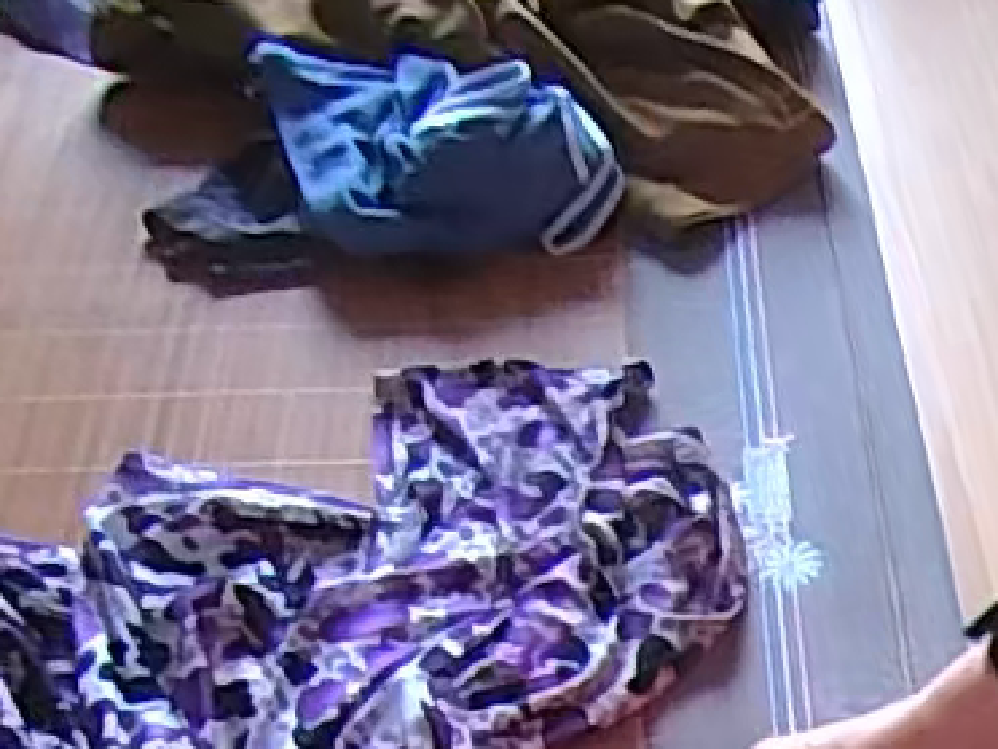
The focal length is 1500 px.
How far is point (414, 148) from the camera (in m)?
0.978
